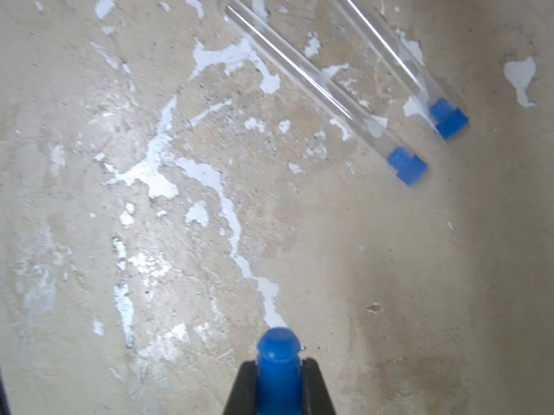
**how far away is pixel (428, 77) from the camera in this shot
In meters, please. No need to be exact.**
About 0.19 meters.

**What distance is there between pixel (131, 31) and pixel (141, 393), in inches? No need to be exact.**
About 9 inches.

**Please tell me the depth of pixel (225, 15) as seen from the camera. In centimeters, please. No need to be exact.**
About 19 centimeters.

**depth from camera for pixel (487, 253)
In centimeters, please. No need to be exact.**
About 19 centimeters.

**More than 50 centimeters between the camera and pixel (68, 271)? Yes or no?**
No.

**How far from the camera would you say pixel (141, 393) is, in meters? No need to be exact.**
About 0.19 meters.

